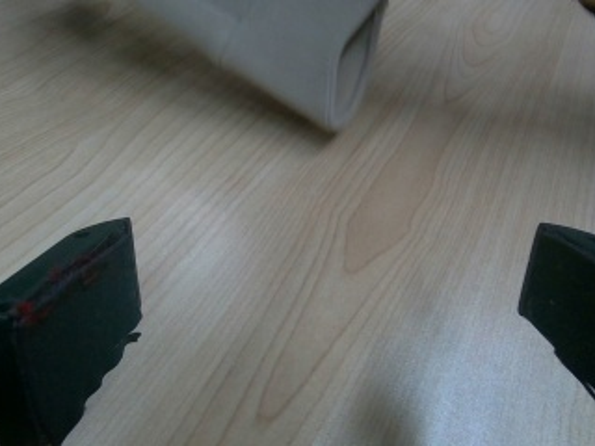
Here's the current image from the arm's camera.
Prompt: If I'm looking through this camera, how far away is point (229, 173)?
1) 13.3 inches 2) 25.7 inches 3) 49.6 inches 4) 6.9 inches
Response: 4)

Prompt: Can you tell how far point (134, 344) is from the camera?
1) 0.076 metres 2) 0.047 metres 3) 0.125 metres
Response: 3)

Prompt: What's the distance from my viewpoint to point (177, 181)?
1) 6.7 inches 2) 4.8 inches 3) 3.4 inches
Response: 1)

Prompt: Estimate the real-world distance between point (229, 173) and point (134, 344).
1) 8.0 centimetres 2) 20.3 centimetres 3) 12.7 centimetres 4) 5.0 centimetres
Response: 1)

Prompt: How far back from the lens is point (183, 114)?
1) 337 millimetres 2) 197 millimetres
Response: 2)

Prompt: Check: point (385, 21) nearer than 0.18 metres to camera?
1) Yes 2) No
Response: 2)

